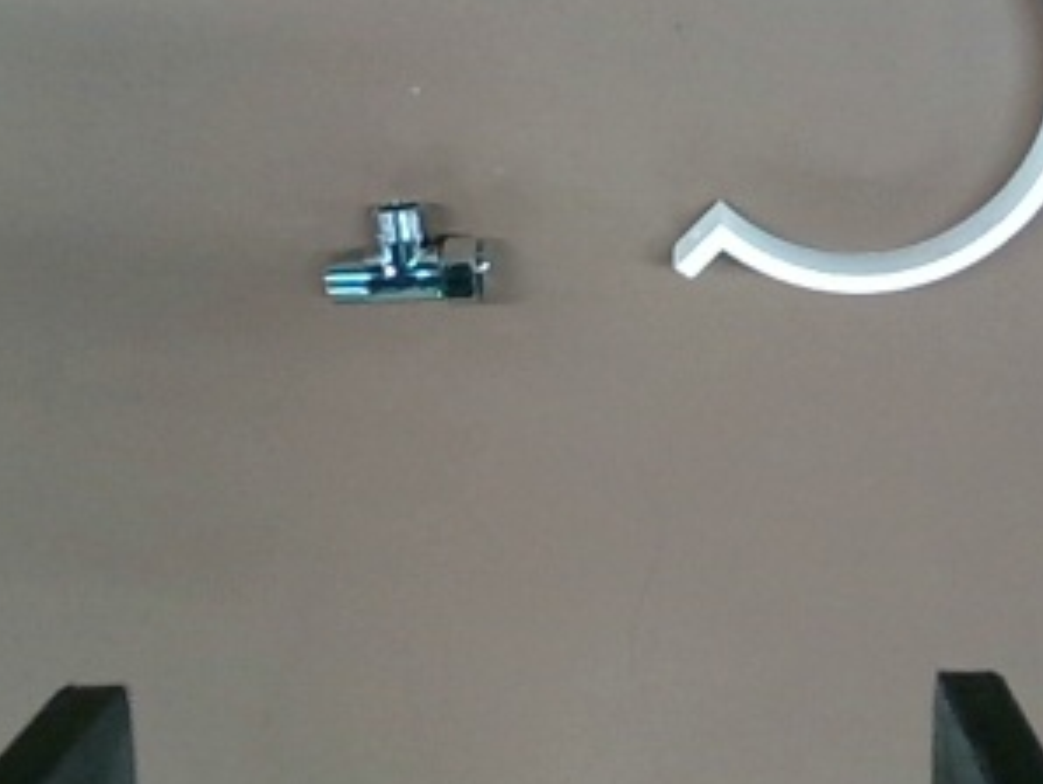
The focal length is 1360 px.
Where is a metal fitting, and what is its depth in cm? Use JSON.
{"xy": [411, 260], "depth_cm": 50.4}
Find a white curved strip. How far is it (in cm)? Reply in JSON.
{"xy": [722, 236], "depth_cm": 49.6}
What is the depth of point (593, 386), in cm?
53.1
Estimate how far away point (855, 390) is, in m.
0.529
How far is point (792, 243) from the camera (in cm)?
51.4
